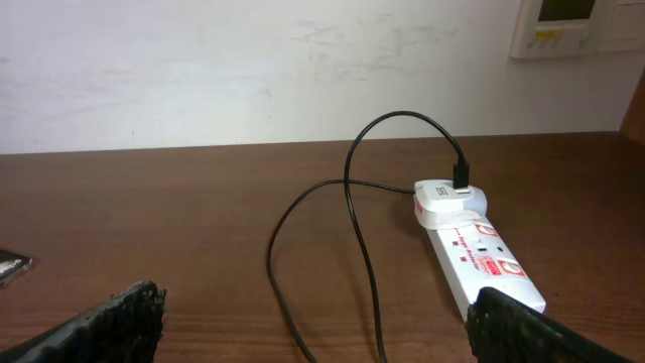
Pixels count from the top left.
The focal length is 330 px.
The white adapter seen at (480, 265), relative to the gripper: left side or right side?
Right.
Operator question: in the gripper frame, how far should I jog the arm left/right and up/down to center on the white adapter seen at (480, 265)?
Right by 145 mm / down by 123 mm.
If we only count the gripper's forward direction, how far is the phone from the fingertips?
211 mm.
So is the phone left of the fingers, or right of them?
Left.
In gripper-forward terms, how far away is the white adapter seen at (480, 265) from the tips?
168 mm.
